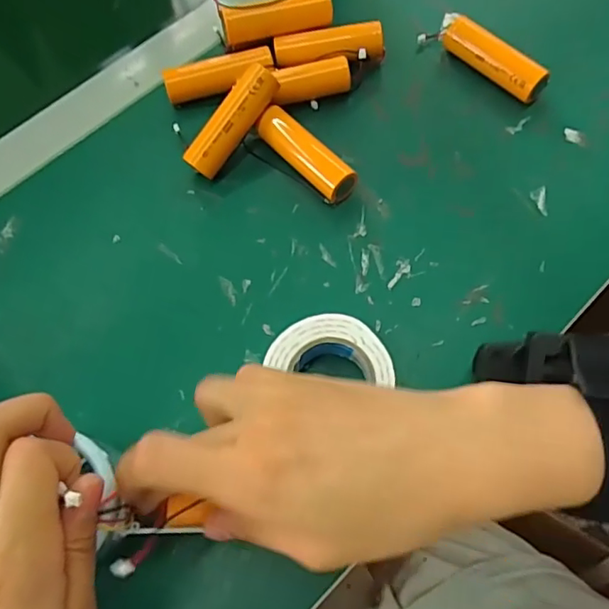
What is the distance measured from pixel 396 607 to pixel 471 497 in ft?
0.893

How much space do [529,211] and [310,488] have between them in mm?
225

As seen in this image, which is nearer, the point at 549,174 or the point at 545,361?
the point at 545,361

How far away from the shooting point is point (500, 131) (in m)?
0.348

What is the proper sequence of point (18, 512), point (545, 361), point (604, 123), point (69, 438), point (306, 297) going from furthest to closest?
1. point (604, 123)
2. point (306, 297)
3. point (545, 361)
4. point (69, 438)
5. point (18, 512)

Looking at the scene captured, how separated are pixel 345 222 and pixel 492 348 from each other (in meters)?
0.116

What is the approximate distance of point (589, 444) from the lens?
0.616 ft

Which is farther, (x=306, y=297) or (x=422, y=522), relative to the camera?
(x=306, y=297)

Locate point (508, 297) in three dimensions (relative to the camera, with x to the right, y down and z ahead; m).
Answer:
(0.112, -0.004, 0.302)

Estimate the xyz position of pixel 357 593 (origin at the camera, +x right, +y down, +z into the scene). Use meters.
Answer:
(0.040, 0.218, 0.415)

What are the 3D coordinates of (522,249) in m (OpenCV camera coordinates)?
(0.125, -0.032, 0.315)

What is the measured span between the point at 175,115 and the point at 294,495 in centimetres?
27.8

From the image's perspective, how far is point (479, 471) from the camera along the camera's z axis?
183 millimetres

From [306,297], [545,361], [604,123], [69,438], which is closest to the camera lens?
[69,438]

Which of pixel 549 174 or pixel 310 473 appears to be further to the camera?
pixel 549 174

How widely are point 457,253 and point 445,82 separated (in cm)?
13.2

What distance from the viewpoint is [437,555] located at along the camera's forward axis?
416 mm

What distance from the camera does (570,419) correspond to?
19.4 centimetres

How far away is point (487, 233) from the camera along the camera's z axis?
0.319 meters

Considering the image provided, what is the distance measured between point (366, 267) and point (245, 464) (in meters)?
0.157

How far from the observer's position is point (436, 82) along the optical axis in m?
0.369

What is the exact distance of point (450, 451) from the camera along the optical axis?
0.185 metres

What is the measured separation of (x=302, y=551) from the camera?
0.631ft
